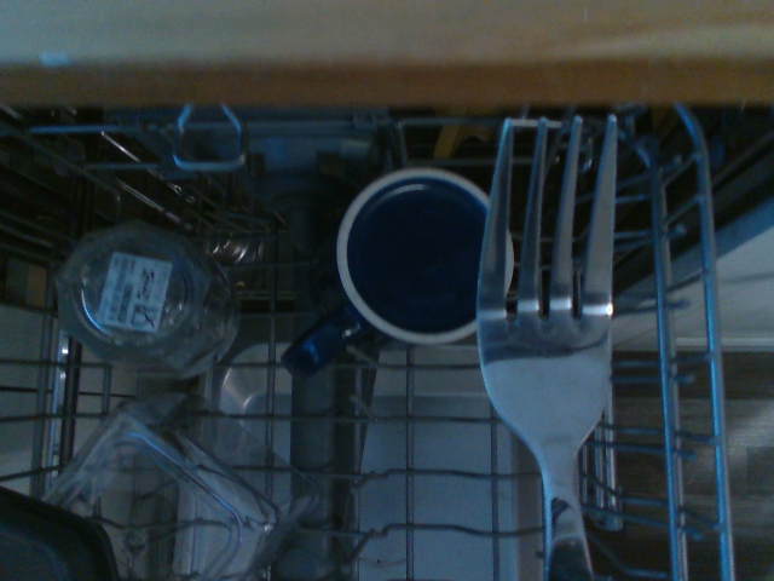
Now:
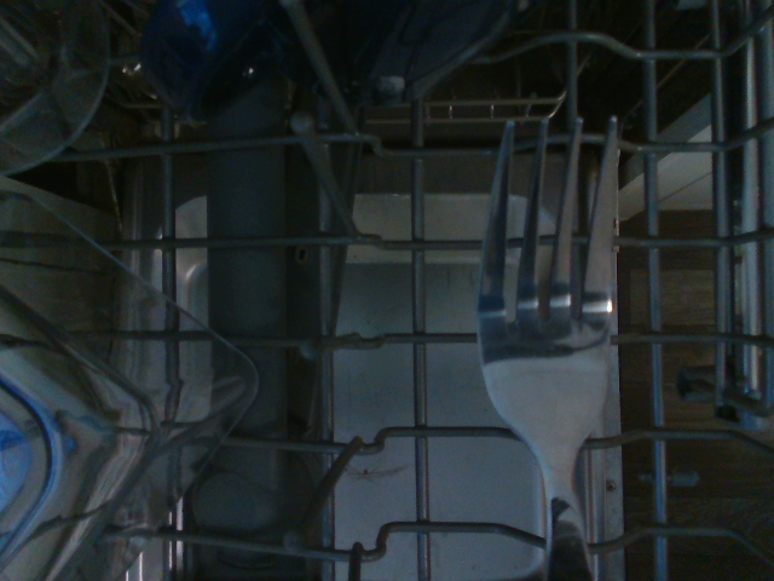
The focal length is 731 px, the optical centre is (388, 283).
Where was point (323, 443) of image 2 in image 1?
[353, 532]
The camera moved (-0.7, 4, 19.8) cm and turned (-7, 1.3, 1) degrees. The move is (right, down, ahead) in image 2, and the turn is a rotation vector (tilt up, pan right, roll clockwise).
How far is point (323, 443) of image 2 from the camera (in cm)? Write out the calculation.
In image 1: (353, 532)
Lens distortion: small
With the camera's turn undone = (353, 532) rotated by (7, -1.3, -1) degrees = (341, 437)
Disparity in x = 341 − 323 = 18 px
Pixels from centre = 341 − 388 = -47 px
Depth = (focal length × move right − pixels from centre × move ahead) ÷ disparity = (731 × (-0.7) − (-47) × 19.8) ÷ 18 = (-511.7 − (-930.6)) ÷ 18 = 418.9 ÷ 18 = 23.3 cm
